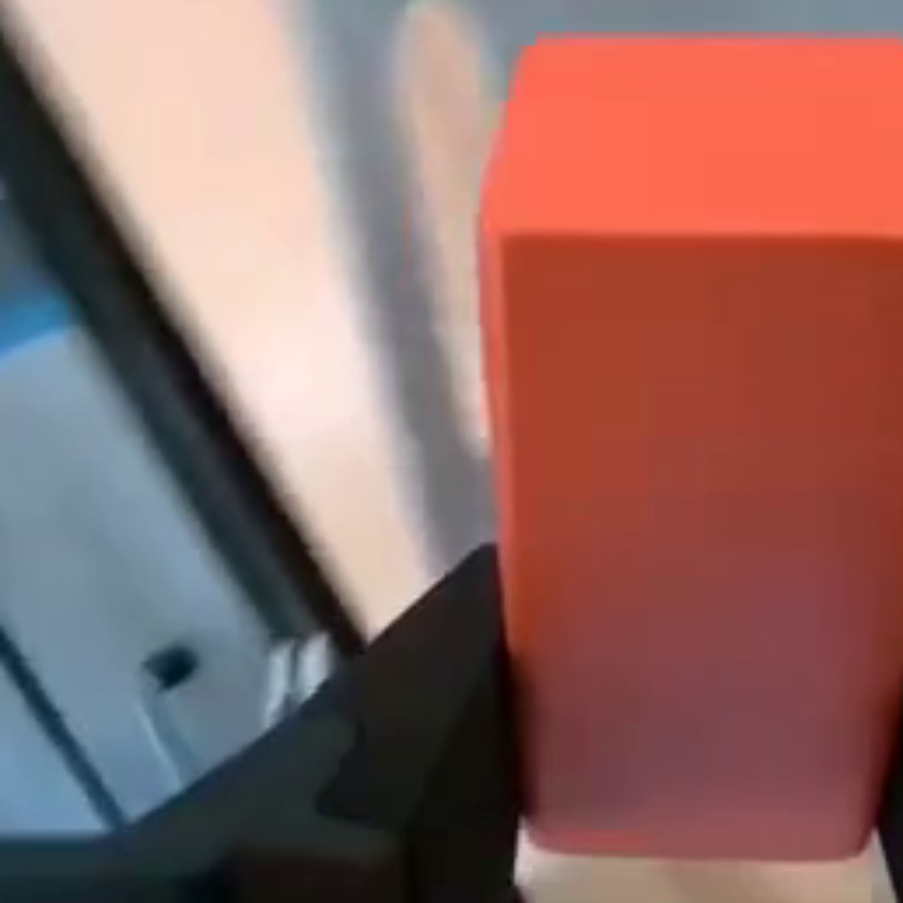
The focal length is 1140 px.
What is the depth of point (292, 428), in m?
0.248
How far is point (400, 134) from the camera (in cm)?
21.0
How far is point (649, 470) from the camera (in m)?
0.074
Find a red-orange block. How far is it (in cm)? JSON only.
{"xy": [736, 365], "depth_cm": 6.9}
